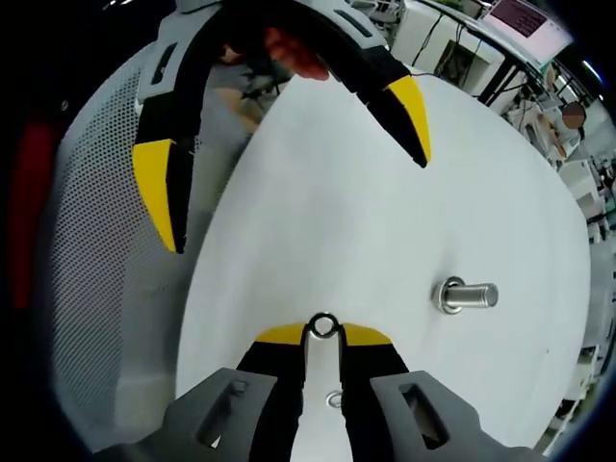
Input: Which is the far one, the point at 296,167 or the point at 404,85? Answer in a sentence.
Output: The point at 296,167 is further.
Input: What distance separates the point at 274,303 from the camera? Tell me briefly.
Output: Roughly 0.165 meters.
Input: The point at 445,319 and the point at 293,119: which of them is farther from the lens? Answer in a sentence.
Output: It would be the point at 293,119.
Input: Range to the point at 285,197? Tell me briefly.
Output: Close to 0.189 meters.
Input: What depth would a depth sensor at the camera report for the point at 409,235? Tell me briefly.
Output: Close to 0.182 meters.
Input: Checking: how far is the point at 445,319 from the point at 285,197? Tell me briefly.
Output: Just about 0.200 meters.
